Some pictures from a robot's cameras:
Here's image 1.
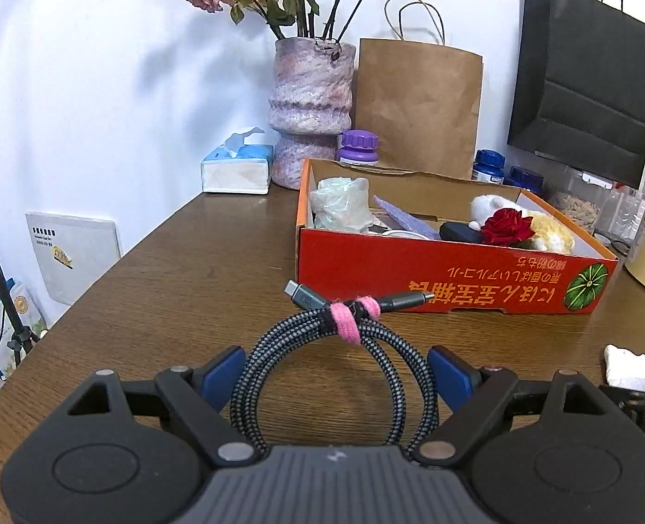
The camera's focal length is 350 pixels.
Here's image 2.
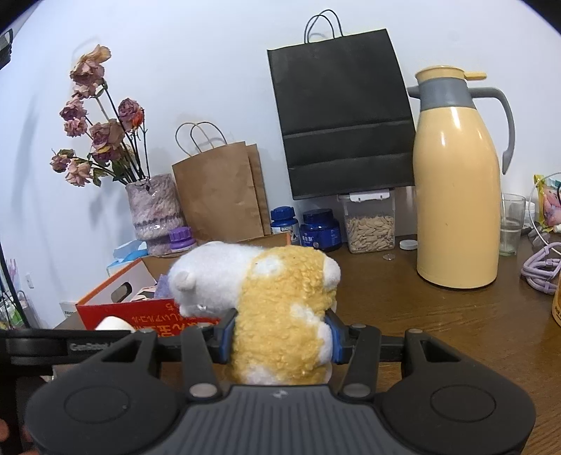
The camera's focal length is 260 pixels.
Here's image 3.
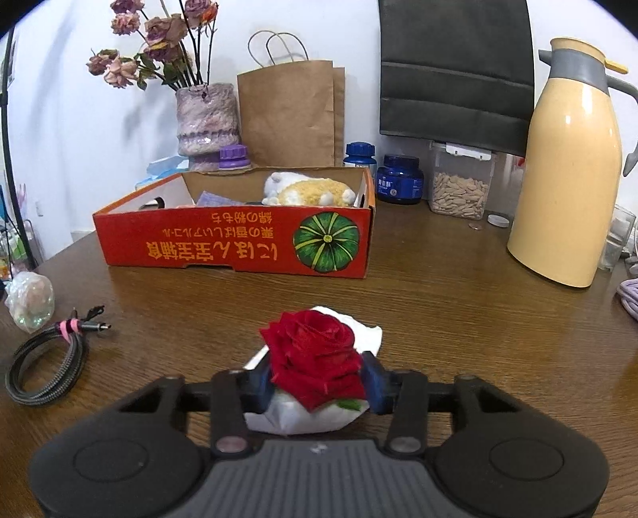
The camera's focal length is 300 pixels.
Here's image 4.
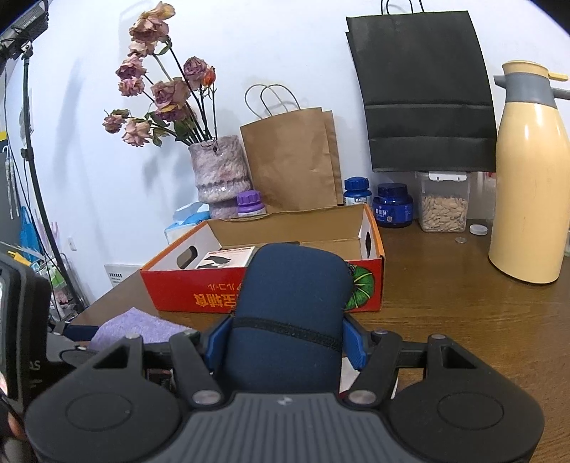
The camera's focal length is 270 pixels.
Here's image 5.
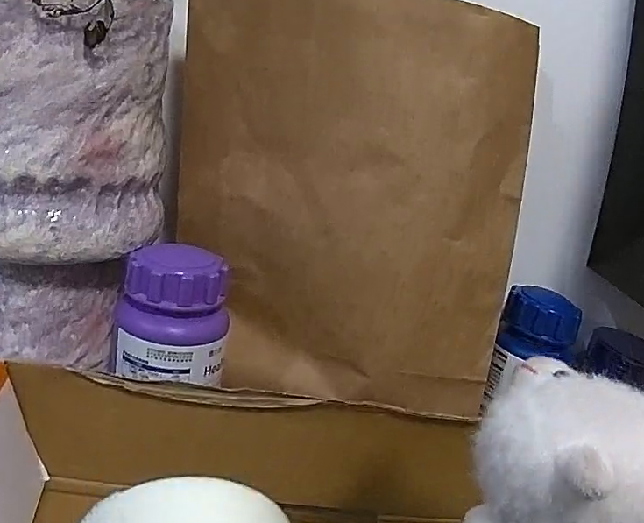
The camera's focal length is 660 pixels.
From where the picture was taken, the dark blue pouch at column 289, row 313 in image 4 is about 120 mm away.
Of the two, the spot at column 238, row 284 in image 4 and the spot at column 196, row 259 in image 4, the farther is the spot at column 196, row 259 in image 4.
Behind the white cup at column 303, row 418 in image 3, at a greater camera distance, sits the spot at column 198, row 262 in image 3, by 173 mm.
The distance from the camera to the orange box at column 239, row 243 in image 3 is 270 mm.
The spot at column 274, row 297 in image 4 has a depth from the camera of 125 mm.
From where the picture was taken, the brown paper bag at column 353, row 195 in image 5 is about 357 mm away.
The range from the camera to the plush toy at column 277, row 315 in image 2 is 113 mm.
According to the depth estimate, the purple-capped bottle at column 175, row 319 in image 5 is 326 mm from the camera.
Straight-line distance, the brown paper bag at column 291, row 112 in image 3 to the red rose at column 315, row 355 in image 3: 488 mm.
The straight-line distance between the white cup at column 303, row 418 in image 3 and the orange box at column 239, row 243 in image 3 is 194 mm.
